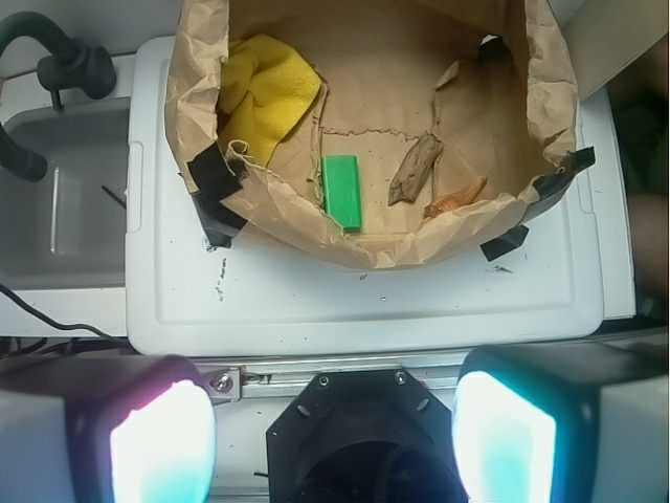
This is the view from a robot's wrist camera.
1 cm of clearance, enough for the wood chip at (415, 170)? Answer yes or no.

No.

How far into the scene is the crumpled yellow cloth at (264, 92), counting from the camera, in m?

Maybe 0.279 m.

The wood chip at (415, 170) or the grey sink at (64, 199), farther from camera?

That would be the grey sink.

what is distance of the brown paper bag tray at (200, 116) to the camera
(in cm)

18.2 cm or so.

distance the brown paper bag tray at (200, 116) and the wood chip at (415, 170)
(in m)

~0.170 m

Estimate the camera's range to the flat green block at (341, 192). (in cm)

About 27.7 cm.

